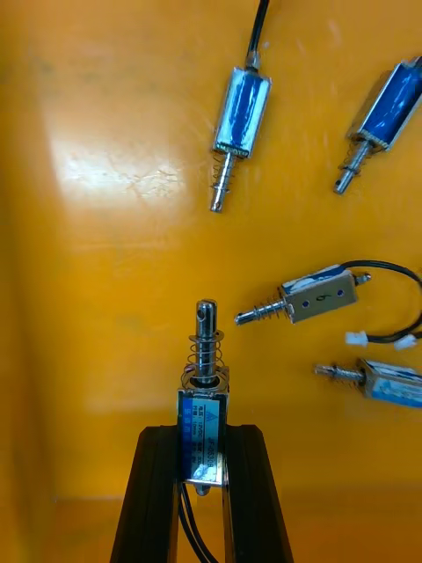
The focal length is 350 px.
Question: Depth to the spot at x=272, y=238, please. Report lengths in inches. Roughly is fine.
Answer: 6 inches

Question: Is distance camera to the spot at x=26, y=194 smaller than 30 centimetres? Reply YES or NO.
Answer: YES

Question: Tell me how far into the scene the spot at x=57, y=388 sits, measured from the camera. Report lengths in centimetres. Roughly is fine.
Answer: 17 centimetres

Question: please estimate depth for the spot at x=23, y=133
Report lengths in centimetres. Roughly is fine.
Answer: 15 centimetres

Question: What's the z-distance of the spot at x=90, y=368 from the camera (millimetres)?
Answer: 167 millimetres

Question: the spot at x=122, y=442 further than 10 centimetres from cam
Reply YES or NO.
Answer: YES

